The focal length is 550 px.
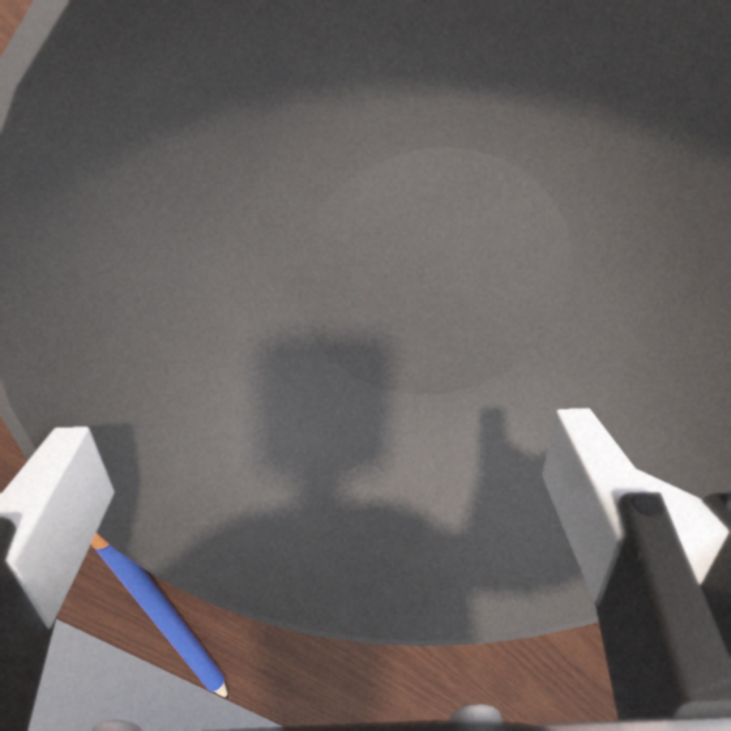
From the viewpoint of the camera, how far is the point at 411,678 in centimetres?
28.6

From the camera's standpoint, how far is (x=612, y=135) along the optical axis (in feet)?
0.40

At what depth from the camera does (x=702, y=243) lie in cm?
12.9

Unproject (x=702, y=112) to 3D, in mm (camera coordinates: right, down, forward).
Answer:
(66, -50, 109)

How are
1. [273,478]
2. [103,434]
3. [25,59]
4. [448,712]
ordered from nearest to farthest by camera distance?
[25,59] < [103,434] < [273,478] < [448,712]

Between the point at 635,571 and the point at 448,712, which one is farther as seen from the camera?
the point at 448,712

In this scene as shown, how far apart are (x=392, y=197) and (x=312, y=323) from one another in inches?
1.63

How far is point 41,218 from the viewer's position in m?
0.10

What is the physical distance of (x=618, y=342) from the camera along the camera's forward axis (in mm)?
153

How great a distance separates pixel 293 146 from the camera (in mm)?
124

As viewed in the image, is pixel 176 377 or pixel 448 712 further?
pixel 448 712

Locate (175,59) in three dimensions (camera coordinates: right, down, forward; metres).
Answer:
(-0.032, -0.051, 0.093)

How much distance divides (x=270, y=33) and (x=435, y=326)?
0.274 feet

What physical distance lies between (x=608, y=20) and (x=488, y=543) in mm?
137

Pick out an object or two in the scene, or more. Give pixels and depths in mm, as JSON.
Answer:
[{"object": "pen", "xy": [162, 615], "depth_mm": 235}, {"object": "bowl", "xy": [367, 287], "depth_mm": 148}]

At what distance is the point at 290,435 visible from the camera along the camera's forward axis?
0.547ft

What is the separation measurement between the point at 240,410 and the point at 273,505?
3.0 cm

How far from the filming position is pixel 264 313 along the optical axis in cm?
15.1
